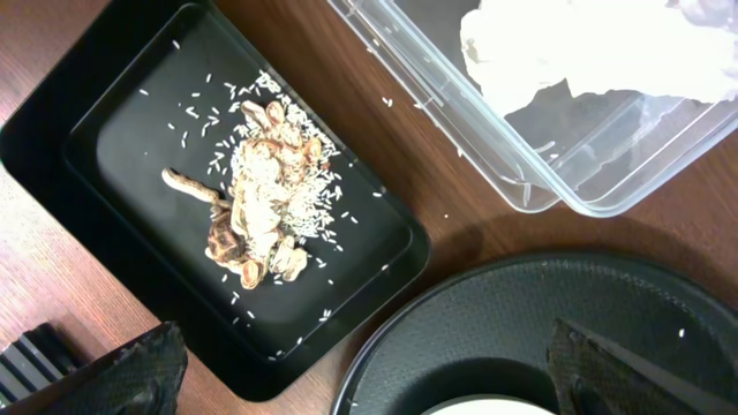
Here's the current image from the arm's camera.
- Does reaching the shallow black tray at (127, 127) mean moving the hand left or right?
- left
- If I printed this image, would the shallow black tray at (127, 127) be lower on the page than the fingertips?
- no
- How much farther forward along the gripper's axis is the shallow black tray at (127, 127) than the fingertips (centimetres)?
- 21.6 centimetres
